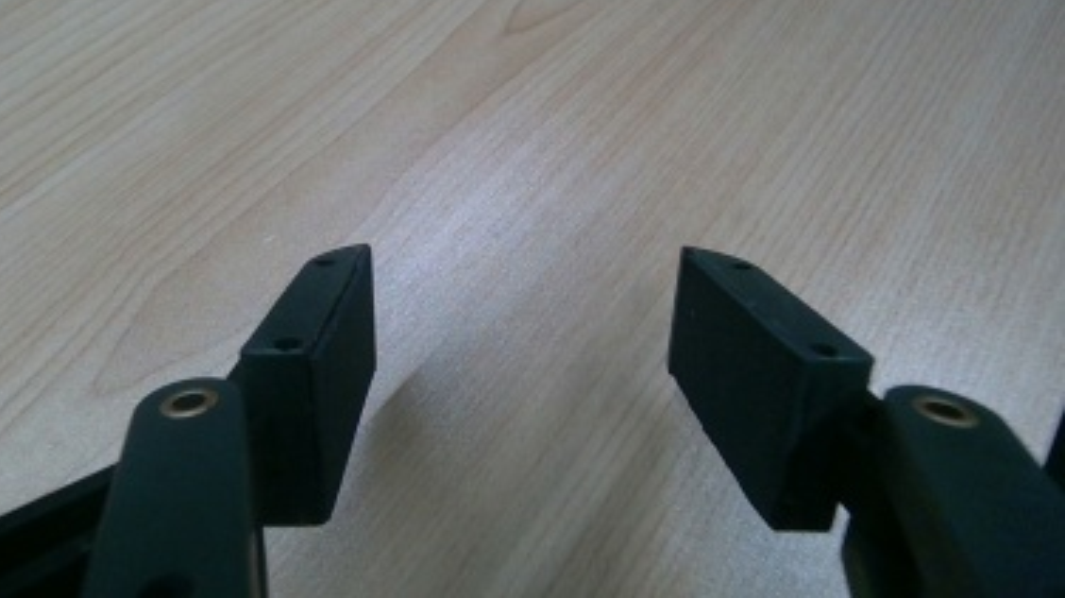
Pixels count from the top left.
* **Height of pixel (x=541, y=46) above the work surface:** 0.0 in
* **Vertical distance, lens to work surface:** 4.4 in
